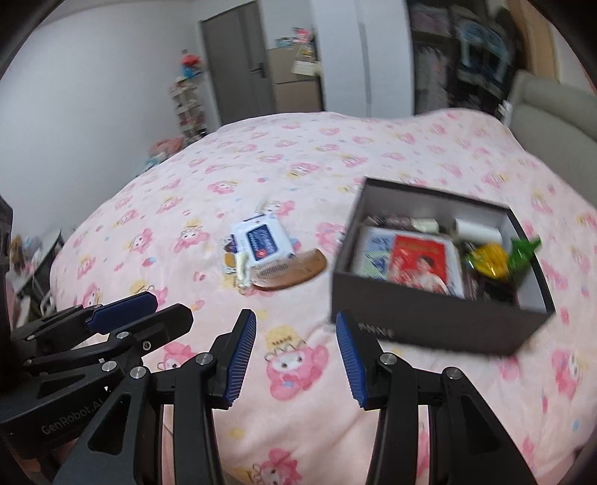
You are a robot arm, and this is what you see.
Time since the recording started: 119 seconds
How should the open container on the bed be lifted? Keep it level, supporting both sides.
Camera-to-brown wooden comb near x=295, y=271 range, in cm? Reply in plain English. Estimated at 36.0 cm.
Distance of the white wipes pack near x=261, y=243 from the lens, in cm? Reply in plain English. Roughly 40.6 cm.
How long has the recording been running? 119 seconds
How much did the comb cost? Can't tell from the photo.
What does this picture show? Black gripper jaws reach over a bed with a pink cartoon-print cover, where a comb, a white and blue pack and a dark open box of assorted items are lying.
